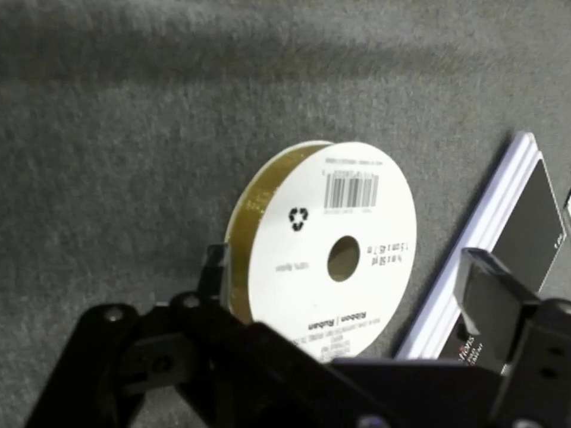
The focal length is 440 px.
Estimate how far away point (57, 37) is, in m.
0.127
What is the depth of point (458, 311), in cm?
27.5
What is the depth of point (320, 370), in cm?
8.4
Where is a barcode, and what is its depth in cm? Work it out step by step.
Position in the image: (351, 186)
Opposite edges: (351, 171), (351, 207)
Apparent size = 207 − 171 = 36 px
Actual size ≈ 1.6 cm
Distance = focal length × actual size ÷ apparent size = 440 × 1.6 ÷ 36 = 19.6 cm
